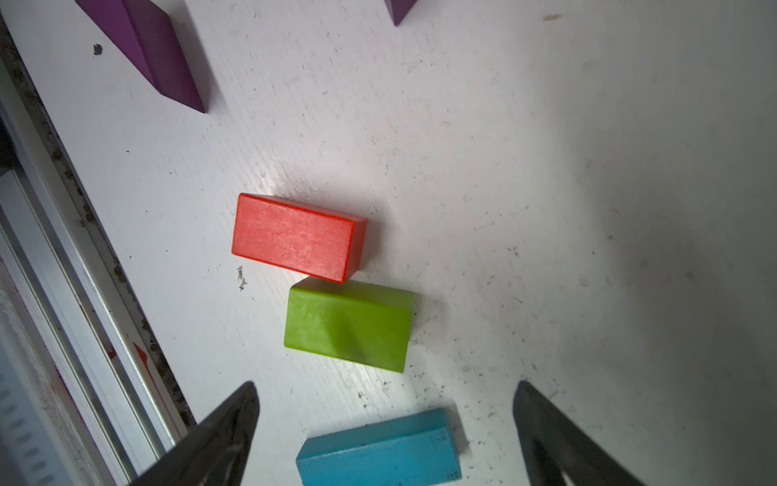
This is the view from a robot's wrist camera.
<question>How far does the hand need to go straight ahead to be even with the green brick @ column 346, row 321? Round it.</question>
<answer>4 centimetres more.</answer>
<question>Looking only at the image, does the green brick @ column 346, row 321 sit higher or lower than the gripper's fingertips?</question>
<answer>In the image, the green brick @ column 346, row 321 appears higher than the gripper's fingertips.</answer>
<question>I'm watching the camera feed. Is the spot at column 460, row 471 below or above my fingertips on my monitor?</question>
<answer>The spot at column 460, row 471 appears below the fingertips in the picture.</answer>
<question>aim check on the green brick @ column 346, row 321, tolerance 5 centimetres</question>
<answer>yes</answer>
